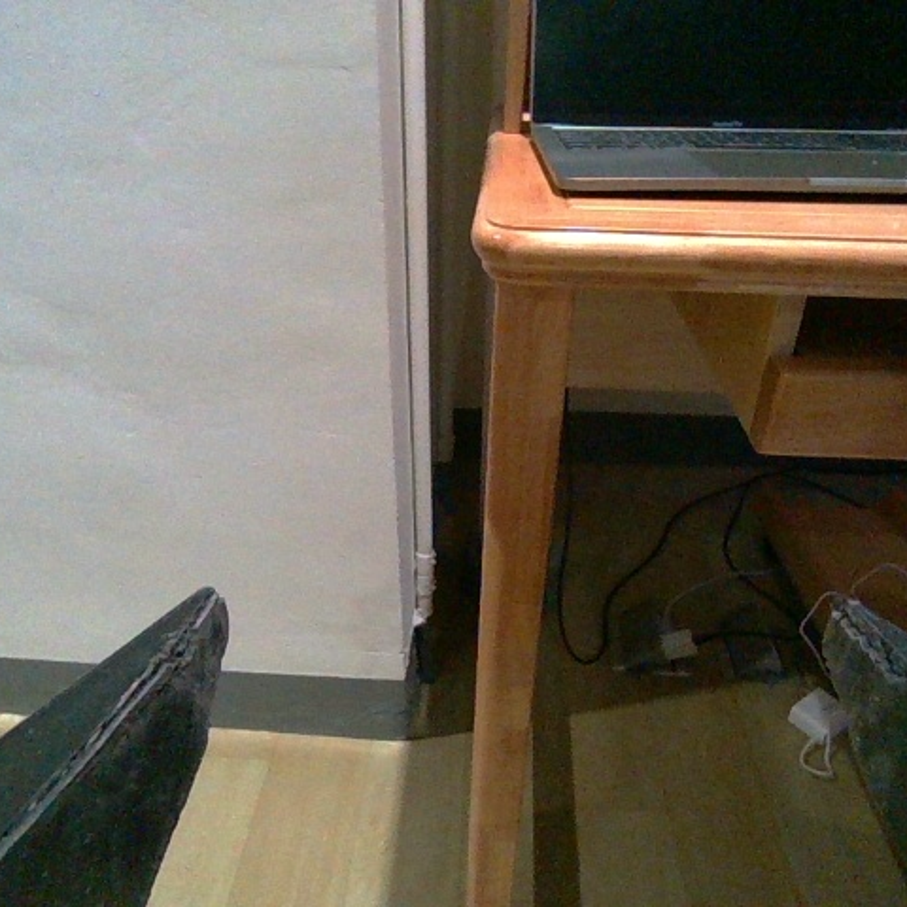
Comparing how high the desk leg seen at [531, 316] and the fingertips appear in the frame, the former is higher.
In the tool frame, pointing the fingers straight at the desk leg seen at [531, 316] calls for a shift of 2.7 cm to the right and 5.0 cm down.
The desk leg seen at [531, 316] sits 27.7 cm from the gripper's fingertips.
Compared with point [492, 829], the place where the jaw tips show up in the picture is higher.
